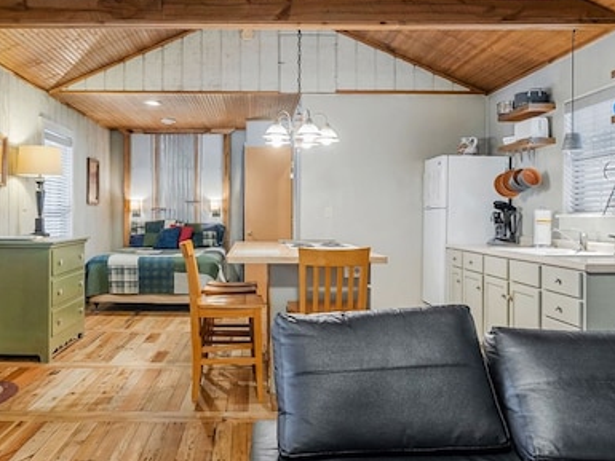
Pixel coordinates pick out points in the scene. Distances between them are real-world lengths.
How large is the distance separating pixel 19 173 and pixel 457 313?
4.46 meters

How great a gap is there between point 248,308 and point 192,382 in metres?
0.60

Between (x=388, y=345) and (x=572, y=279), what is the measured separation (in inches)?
90.0

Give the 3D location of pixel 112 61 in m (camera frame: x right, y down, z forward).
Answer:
(-2.00, -1.73, 6.30)

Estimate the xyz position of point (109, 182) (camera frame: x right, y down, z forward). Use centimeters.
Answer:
(-279, -68, 864)

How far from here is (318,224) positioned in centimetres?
668

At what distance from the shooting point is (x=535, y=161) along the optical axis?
18.9ft

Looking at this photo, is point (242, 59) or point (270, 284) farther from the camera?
point (242, 59)

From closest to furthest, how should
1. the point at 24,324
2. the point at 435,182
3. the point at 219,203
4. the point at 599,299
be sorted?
the point at 599,299 < the point at 24,324 < the point at 435,182 < the point at 219,203

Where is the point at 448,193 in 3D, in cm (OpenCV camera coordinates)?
(132, -35, 608)

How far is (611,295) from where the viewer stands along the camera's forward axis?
3.74 m

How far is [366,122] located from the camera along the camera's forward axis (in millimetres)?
6695

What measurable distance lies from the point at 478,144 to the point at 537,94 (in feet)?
4.77

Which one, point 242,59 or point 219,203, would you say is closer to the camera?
point 242,59

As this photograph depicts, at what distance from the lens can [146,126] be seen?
8.71 meters

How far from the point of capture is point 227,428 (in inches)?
132

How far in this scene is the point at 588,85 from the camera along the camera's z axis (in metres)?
4.97

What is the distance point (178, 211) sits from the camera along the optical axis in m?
9.11

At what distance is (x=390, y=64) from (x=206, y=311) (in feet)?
13.0

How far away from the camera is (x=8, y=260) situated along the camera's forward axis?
4.63 m

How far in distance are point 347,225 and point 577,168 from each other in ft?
7.63

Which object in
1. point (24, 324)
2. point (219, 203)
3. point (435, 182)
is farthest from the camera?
point (219, 203)

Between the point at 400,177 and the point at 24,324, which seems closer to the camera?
the point at 24,324
